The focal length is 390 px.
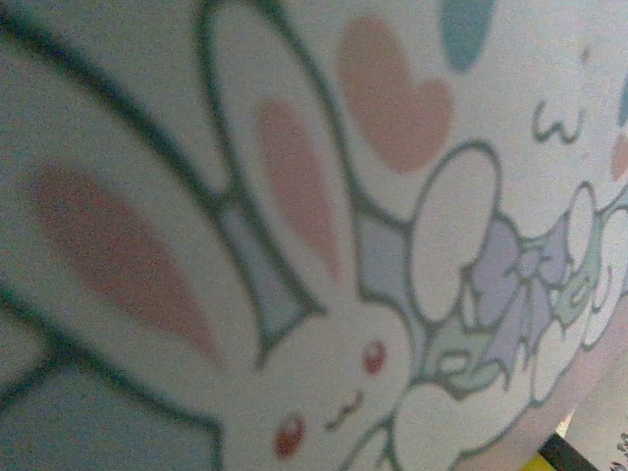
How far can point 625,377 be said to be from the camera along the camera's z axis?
45.1 centimetres

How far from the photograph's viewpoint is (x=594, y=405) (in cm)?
46.1
